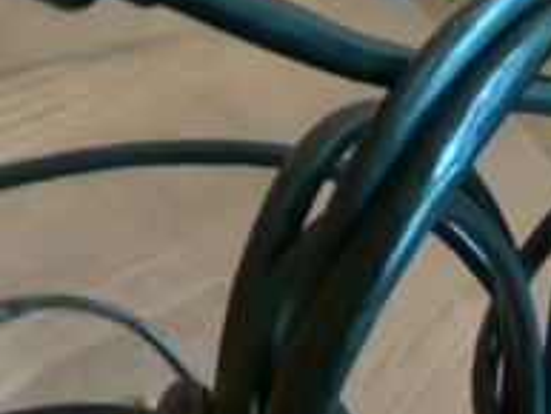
**How far into the scene is the spot at pixel x=1, y=412, counting from the camera?**
0.403 m

**nearer the camera? the spot at pixel x=124, y=64 or the spot at pixel x=32, y=304**
the spot at pixel x=32, y=304

**What is the depth value of the spot at pixel x=264, y=366?**
0.091 m

